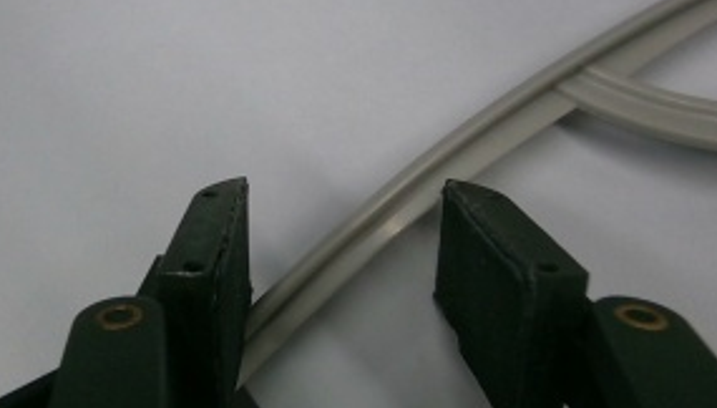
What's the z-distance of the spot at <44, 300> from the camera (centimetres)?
roughly 10.4 centimetres
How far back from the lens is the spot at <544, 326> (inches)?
roughly 2.9 inches
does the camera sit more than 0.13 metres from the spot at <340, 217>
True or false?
false
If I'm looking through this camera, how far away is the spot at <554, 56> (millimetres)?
roughly 111 millimetres
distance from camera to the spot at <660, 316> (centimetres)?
roughly 7.2 centimetres
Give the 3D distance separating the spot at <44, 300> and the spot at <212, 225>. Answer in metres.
roughly 0.050 metres
